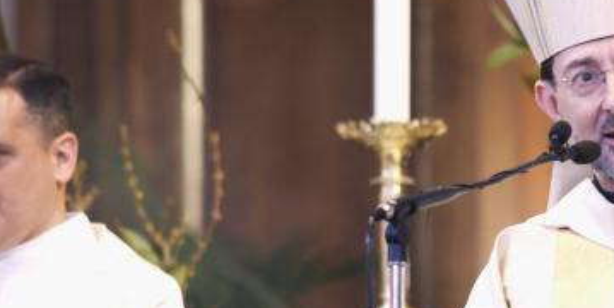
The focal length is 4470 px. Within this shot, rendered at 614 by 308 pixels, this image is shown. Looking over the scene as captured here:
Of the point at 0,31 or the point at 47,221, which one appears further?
the point at 0,31

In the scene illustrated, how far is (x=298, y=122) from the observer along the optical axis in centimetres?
1452

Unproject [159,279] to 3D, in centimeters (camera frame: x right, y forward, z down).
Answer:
(-23, 706, 20)

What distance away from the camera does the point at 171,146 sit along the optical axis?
14.6 m

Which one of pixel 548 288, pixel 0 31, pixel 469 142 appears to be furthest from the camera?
pixel 469 142

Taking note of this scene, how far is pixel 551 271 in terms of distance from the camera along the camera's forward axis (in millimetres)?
7177

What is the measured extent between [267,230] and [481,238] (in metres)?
0.90

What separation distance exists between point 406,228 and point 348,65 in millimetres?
8645

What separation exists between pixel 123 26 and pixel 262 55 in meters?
0.46

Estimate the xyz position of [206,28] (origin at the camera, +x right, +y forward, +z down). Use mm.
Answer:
(-330, 14643, -412)

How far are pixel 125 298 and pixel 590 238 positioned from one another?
778 mm

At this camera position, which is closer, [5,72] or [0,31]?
[5,72]

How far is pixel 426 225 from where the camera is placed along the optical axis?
538 inches

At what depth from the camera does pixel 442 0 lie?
13.9 m

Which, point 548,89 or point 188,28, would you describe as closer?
point 548,89

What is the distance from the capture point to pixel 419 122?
288 inches

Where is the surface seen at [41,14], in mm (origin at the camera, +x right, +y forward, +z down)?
(-877, 14801, -461)

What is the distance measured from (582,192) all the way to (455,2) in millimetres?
6592

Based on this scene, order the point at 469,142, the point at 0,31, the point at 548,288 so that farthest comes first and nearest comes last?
the point at 469,142 → the point at 0,31 → the point at 548,288

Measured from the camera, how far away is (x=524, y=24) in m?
7.45

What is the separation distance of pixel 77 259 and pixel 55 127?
22 centimetres

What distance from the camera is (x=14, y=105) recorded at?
282 inches

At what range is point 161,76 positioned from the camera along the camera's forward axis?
48.0ft
